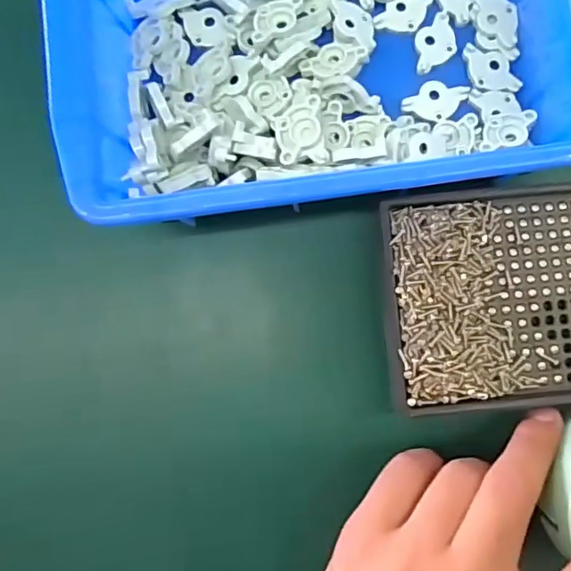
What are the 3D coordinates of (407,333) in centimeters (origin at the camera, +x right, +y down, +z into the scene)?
(5.0, 1.9, 22.8)

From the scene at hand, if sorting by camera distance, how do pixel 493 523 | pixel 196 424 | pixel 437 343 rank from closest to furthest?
pixel 493 523
pixel 437 343
pixel 196 424

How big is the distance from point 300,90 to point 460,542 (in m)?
0.183

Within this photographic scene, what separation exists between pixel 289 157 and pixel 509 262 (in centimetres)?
10.4

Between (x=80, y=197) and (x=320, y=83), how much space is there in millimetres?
111

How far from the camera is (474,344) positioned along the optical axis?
0.229m

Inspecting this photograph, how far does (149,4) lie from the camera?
0.814ft

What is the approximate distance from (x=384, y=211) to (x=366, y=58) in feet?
0.237

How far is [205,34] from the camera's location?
0.825 ft

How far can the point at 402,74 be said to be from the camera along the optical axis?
0.807 ft

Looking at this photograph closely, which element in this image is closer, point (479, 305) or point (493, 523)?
point (493, 523)

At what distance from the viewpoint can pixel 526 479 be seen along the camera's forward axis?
19.9 centimetres

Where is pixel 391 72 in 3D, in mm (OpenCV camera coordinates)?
(48, -98, 246)

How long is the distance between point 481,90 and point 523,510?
6.78 inches

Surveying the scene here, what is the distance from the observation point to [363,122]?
0.241m

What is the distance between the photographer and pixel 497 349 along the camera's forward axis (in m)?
0.231

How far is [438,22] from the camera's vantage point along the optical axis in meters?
0.243

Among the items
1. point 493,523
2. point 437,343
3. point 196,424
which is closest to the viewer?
point 493,523

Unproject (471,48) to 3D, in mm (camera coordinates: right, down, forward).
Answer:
(85, -109, 241)

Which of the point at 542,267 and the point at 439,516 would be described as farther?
the point at 542,267

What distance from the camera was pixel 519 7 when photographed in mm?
234

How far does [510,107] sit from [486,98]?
1.2 centimetres
